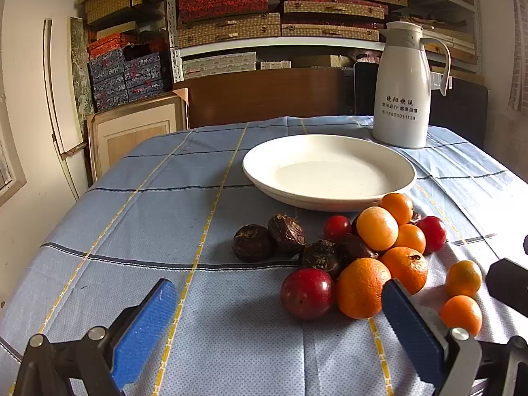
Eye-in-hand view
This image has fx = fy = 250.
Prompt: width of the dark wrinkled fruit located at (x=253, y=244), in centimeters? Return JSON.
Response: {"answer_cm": 4.2}

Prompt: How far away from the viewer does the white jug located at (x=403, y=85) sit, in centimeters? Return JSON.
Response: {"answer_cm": 44.1}

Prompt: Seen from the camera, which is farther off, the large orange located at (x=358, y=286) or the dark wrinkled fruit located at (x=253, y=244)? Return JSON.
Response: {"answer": "dark wrinkled fruit"}

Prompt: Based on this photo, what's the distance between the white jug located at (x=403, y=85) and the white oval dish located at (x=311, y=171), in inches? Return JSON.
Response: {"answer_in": 12.1}

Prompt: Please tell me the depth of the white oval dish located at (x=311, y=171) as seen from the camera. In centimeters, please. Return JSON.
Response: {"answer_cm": 39.5}

